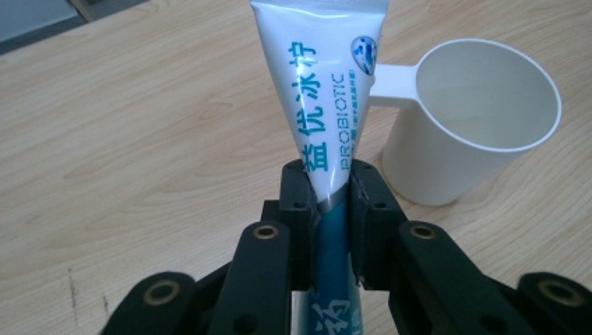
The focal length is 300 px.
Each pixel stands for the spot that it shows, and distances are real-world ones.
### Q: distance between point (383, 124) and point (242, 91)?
about 13.5 centimeters

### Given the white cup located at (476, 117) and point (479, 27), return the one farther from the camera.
point (479, 27)

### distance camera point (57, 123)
about 28.4 centimeters

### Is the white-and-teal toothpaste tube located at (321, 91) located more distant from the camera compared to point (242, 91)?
no

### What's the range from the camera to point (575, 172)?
about 24.1 centimeters

